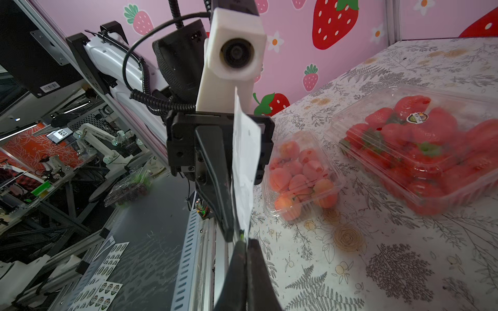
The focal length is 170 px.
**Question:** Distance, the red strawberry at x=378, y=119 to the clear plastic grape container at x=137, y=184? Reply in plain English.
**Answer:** Close to 31.6 inches.

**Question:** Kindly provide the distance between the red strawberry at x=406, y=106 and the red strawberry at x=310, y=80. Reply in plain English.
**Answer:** roughly 18.9 inches

